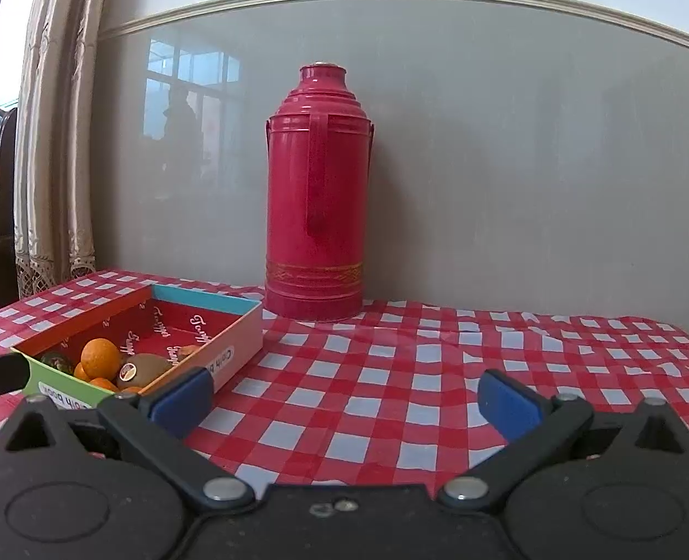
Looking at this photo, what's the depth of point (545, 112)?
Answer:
~563mm.
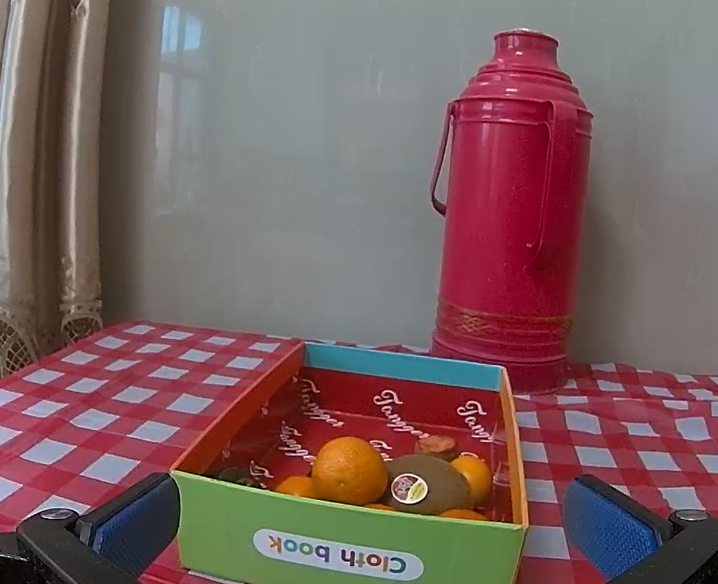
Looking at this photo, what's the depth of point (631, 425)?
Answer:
~469mm.
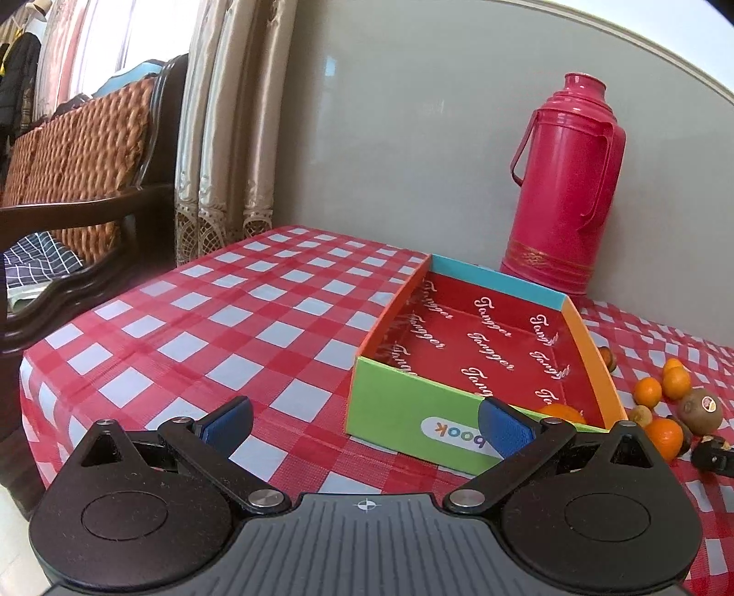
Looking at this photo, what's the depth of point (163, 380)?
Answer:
~206mm.
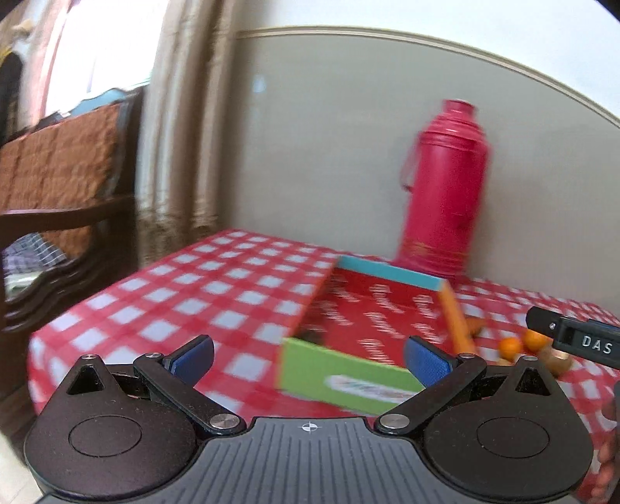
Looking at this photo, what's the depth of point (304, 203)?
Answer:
~671mm.
